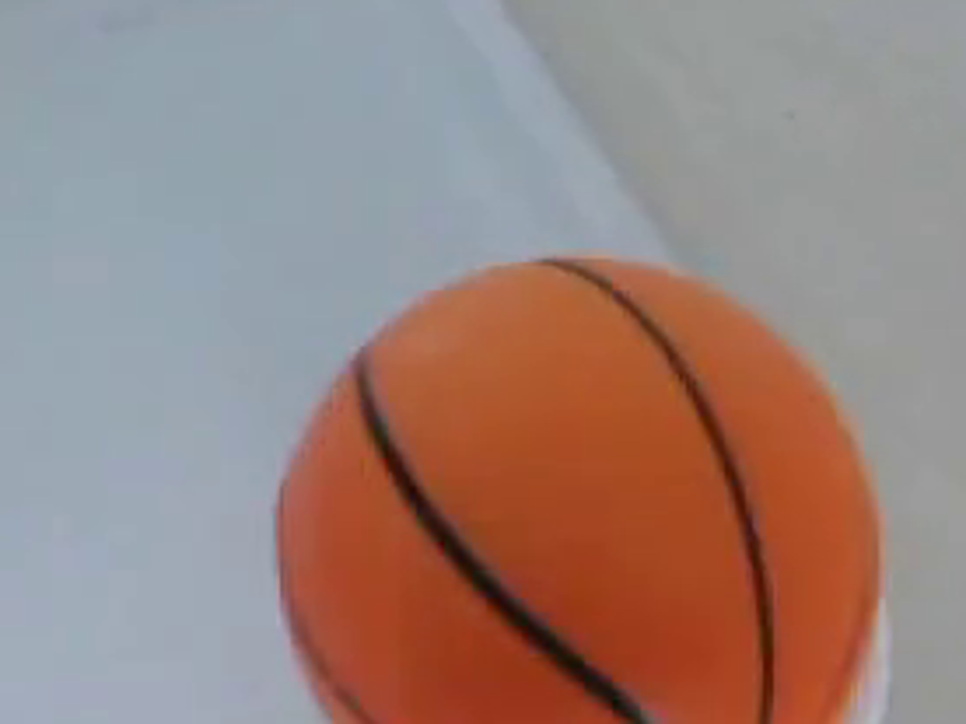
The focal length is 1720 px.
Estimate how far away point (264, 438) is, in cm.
22.8
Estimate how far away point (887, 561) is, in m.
0.209
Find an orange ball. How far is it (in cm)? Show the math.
Position in the image: (575, 512)
Edges: (314, 677), (849, 434)
Span in the image = √((849 − 314)² + (677 − 434)²) = 588 px
Real span ≈ 5.5 cm
Distance from the camera = focal length × real span / span in the image = 1720 × 5.5 / 588 = 16.1 cm
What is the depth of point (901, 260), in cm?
23.9
